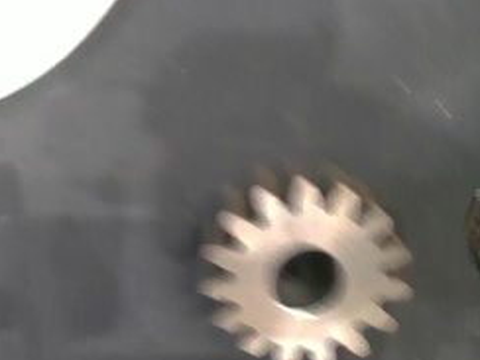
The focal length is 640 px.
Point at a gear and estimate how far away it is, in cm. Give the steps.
Location: (321, 298)
Endpoints: (229, 235), (392, 317)
Apparent span = √((392 - 229)² + (317 - 235)²) = 182 px
True span ≈ 3.9 cm
Depth = focal length × true span / apparent span = 640 × 3.9 / 182 = 13.7 cm
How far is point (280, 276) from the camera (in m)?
0.152
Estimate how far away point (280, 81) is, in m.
0.145
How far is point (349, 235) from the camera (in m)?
0.131
